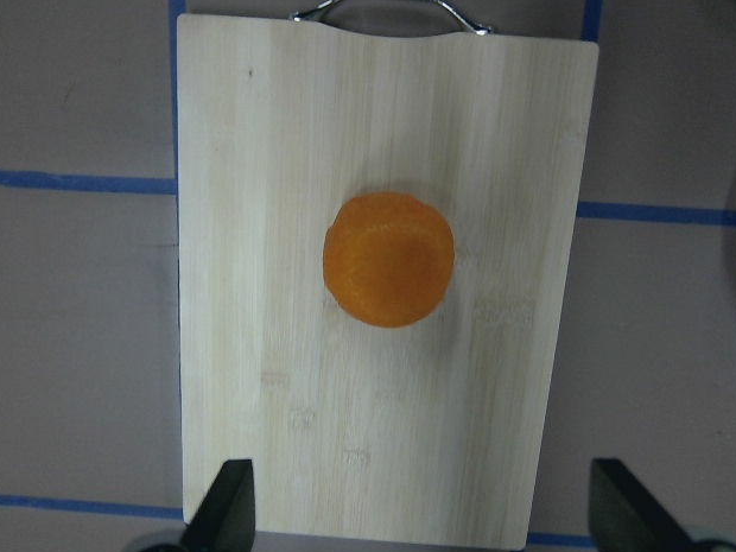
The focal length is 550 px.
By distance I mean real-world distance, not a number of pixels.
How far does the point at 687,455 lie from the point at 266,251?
0.29 m

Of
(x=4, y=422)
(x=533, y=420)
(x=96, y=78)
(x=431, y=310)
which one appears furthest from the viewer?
(x=4, y=422)

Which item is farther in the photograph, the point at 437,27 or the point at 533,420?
the point at 533,420

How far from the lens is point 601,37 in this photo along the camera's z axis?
0.28 m

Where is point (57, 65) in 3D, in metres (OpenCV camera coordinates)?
(-0.167, -0.113, 0.296)

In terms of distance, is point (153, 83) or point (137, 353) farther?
point (137, 353)

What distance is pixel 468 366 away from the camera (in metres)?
0.31

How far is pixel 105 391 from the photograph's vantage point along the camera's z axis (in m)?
0.34

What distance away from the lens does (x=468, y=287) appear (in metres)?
0.30

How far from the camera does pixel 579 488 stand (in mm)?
348

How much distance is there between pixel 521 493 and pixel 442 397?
0.269 ft

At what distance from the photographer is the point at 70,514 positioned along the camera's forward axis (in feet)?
1.20

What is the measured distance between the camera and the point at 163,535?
364 millimetres

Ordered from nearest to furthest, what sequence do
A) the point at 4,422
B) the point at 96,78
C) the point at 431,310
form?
the point at 431,310 < the point at 96,78 < the point at 4,422

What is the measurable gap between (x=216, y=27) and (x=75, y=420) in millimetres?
251

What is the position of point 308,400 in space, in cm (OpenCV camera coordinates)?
(-3.5, 7.2, 31.9)

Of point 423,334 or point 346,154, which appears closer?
point 346,154

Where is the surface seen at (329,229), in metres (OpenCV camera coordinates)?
(-0.020, -0.024, 0.289)

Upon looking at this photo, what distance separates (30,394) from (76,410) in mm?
30

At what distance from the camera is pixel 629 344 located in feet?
1.06

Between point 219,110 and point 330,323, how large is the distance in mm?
127

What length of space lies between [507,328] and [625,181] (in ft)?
0.34

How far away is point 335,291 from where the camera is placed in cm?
27.3
